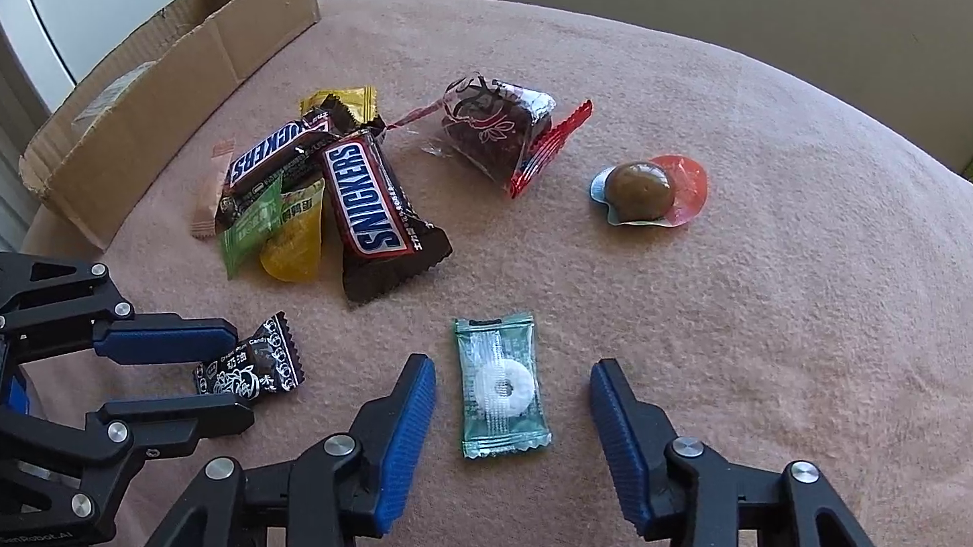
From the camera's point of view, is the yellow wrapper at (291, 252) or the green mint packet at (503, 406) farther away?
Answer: The yellow wrapper is the more distant one.
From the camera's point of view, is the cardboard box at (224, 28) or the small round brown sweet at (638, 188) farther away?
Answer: The cardboard box is the more distant one.
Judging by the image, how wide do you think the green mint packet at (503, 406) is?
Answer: About 2.3 centimeters, judging by the image.
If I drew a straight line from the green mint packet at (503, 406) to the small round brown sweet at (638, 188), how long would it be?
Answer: I'd say 9.1 centimeters.
